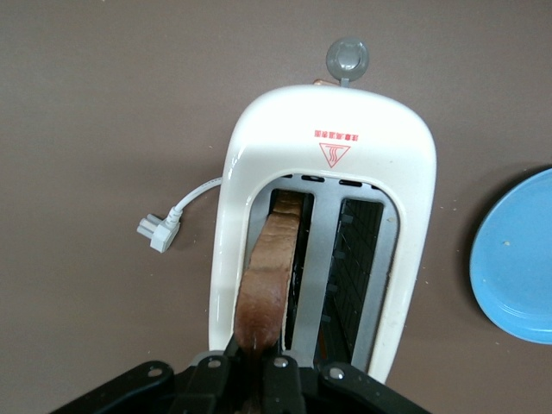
[request] Is distance camera to the spot at pixel <417, 30> smaller than 17in?
1: No
2: Yes
[reply] 2
[request] Which sits further from the lens, the spot at pixel <60, 199> or the spot at pixel <281, 357>?
1: the spot at pixel <281, 357>
2: the spot at pixel <60, 199>
[reply] 2
[request] I need to know which is nearer the camera, the spot at pixel <331, 170> or the spot at pixel <153, 241>.
1: the spot at pixel <153, 241>
2: the spot at pixel <331, 170>
[reply] 2
[request] Find the distance between the spot at pixel <534, 249> and the camera.
1: 14.1in
2: 7.8in
[reply] 1
[request] If I'm looking through this camera, how far away is the spot at pixel <535, 141>?
1: 13.3in
2: 7.0in
[reply] 1
[request] Estimate the true distance between the spot at pixel <417, 30> and the spot at pixel <331, 170>.
1: 8.8in
2: 5.4in
[reply] 1
